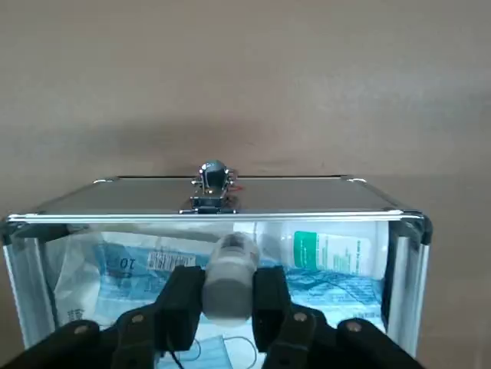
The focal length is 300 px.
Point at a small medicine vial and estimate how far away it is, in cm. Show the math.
Location: (228, 275)
Opposite edges: (206, 275), (252, 282)
Size in pixels = √((252 - 206)² + (282 - 275)²) = 47 px
Physical size ≈ 2.1 cm
Distance = focal length × physical size / size in pixels = 300 × 2.1 / 47 = 13.4 cm
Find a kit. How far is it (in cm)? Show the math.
Location: (222, 205)
Opposite edges: (5, 252), (427, 260)
Size in pixels = √((427 - 5)² + (260 - 252)²) = 422 px
Physical size ≈ 25.1 cm
Distance = focal length × physical size / size in pixels = 300 × 25.1 / 422 = 17.8 cm
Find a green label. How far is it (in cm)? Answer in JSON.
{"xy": [329, 247], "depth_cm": 18.3}
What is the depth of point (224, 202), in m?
0.18
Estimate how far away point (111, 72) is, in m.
0.27
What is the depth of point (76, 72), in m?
0.27
